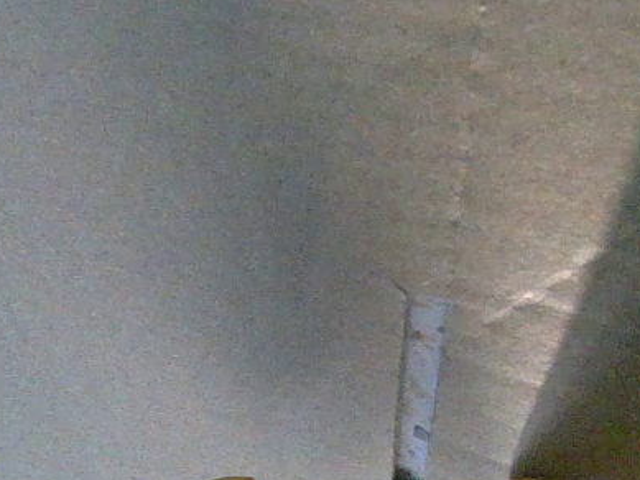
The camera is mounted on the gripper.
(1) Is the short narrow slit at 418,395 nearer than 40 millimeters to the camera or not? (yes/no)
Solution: no
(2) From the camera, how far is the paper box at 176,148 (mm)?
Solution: It's roughly 88 millimeters from the lens.
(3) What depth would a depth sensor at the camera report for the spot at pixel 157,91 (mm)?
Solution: Roughly 85 millimeters from the viewpoint.
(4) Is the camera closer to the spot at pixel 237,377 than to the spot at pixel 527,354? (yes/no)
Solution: no
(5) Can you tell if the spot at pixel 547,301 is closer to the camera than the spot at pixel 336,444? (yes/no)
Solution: yes
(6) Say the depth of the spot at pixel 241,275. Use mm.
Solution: Its depth is about 96 millimeters.
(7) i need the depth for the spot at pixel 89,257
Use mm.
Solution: About 113 millimeters.
